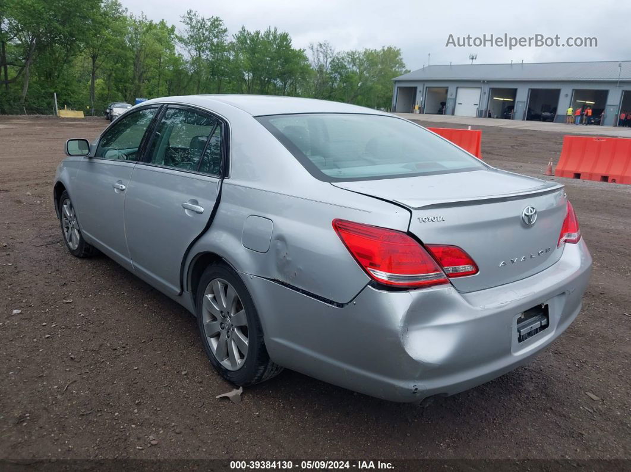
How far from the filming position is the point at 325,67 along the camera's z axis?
7188cm

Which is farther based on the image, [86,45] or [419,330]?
[86,45]

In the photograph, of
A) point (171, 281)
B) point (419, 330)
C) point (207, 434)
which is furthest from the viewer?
point (171, 281)

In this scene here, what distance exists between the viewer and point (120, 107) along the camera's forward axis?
118 feet

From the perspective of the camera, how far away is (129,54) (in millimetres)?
59562

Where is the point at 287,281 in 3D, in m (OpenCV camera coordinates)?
(-0.14, 0.22, 2.45)

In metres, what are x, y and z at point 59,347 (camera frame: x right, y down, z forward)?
(-1.73, 0.75, 3.42)

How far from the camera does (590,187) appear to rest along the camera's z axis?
10.8 meters

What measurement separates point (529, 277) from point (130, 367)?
7.97 ft

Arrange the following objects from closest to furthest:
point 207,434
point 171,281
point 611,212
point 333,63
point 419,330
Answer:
1. point 419,330
2. point 207,434
3. point 171,281
4. point 611,212
5. point 333,63

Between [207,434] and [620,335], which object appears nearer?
[207,434]

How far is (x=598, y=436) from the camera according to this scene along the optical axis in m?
2.64

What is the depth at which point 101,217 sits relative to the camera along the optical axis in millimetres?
4293

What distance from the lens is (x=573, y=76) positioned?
47469 mm

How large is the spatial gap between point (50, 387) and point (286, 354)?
1.48 metres

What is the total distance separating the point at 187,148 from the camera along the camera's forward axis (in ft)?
11.4

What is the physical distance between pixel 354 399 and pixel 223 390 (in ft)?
2.53

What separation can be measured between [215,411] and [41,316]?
76.1 inches

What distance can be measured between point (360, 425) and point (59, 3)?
160 ft

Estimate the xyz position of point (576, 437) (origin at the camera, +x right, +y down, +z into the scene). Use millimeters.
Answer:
(1359, 1051, 2633)

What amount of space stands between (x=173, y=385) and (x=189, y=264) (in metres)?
0.73

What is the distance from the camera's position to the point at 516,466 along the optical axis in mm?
2406

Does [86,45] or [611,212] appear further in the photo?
[86,45]
